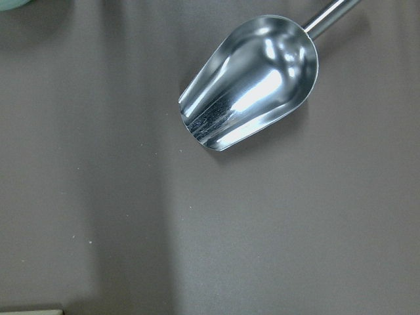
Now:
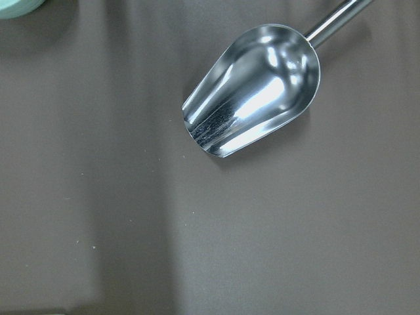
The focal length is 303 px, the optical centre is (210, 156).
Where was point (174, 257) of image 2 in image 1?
[171, 252]
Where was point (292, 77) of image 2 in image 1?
[290, 69]
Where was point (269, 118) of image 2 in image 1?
[267, 111]
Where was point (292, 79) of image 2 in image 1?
[290, 71]
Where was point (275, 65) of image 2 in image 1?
[273, 57]
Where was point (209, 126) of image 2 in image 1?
[205, 119]
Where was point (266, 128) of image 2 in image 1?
[263, 121]
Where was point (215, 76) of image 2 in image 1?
[212, 69]
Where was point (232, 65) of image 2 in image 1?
[229, 57]
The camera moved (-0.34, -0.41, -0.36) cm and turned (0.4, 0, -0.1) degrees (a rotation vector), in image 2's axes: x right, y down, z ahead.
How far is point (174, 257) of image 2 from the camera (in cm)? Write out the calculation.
Same point in image 1: (171, 252)
Lens distortion: small
Without the rotation = (171, 252) rotated by (-0.4, 0, 0.1) degrees = (171, 254)
Shift in x = 171 − 174 = -3 px, too small to triangulate
Depth ≈ 33.8 cm
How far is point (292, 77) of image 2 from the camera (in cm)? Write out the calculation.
Same point in image 1: (290, 69)
Lens distortion: small
Without the rotation = (290, 69) rotated by (-0.4, 0, 0.1) degrees = (290, 71)
Shift in y = 71 − 77 = -6 px, too small to triangulate
Depth ≈ 30.5 cm
